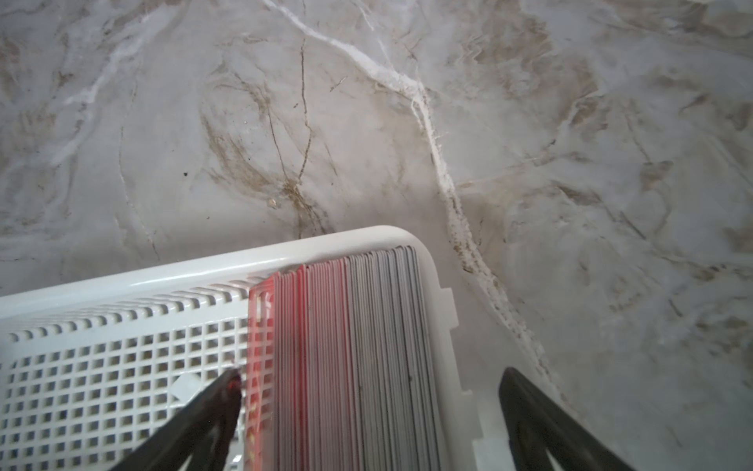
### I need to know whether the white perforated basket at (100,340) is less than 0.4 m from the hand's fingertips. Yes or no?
yes

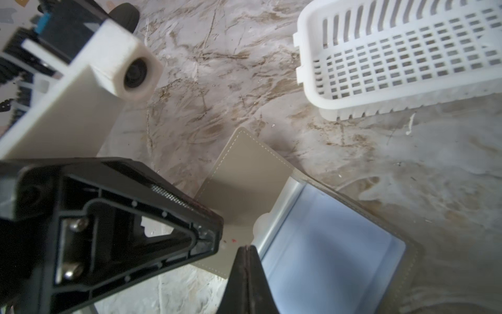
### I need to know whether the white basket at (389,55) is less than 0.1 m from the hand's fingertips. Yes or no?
no

